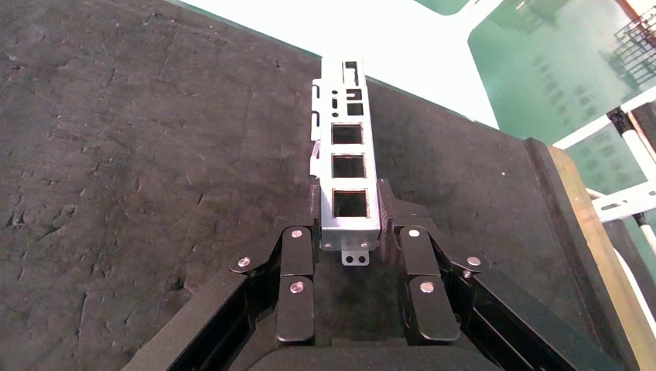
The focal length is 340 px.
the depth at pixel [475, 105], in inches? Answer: From the viewpoint of this photo, pixel [475, 105] is 22.0 inches away.
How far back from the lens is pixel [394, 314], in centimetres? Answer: From where the picture was taken, pixel [394, 314] is about 16.8 centimetres away.
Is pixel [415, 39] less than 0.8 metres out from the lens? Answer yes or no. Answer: yes
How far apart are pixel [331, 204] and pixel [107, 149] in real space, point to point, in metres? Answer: Pixel [331, 204] and pixel [107, 149] sit about 0.099 metres from each other.
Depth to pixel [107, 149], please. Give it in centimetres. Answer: Pixel [107, 149] appears at a camera distance of 14.2 centimetres.
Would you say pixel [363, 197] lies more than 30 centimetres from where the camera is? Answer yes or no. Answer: no
